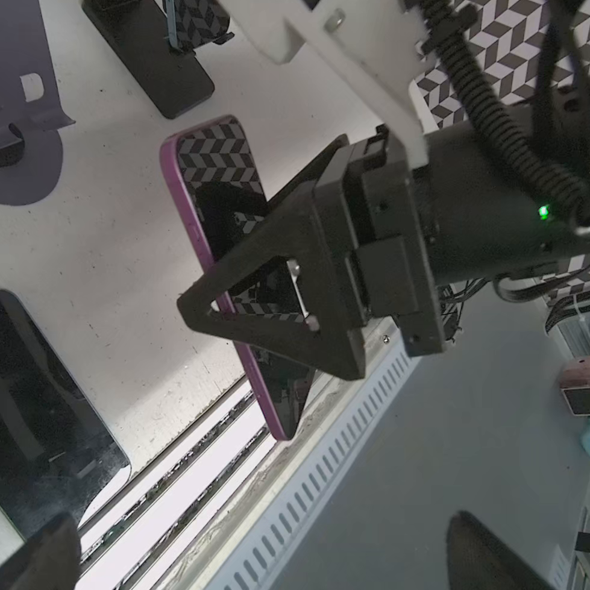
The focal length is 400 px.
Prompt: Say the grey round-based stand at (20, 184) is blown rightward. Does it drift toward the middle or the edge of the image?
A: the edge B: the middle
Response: B

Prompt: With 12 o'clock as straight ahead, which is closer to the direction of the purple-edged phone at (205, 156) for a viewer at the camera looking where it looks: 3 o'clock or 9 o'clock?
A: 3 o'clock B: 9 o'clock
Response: B

